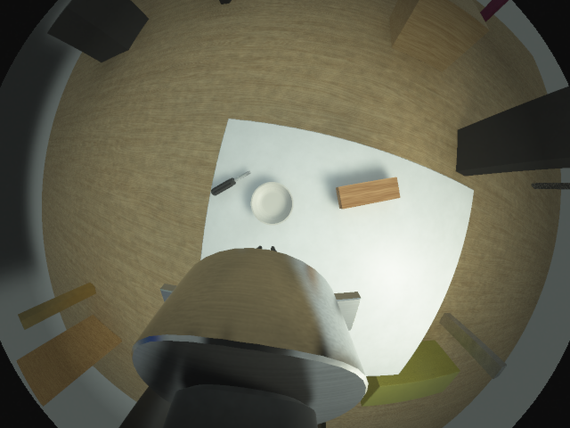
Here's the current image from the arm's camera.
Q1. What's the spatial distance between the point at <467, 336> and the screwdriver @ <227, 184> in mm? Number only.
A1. 1716

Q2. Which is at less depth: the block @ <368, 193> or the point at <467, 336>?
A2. block @ <368, 193>

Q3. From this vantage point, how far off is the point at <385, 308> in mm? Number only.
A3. 430

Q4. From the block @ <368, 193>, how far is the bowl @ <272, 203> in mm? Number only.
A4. 209

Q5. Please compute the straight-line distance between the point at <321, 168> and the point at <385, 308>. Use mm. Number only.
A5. 401

